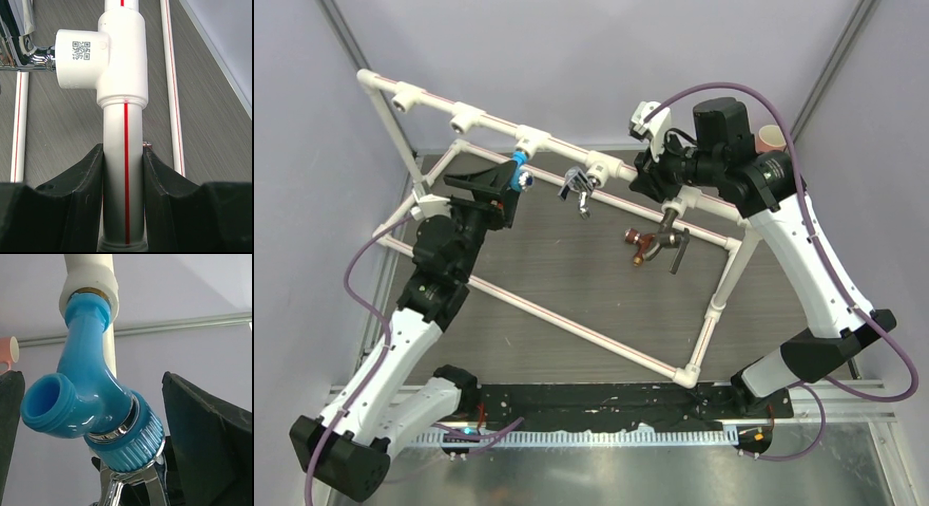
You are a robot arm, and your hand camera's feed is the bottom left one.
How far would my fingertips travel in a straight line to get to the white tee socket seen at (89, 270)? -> ~0.073 m.
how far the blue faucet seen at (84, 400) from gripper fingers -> ~0.041 m.
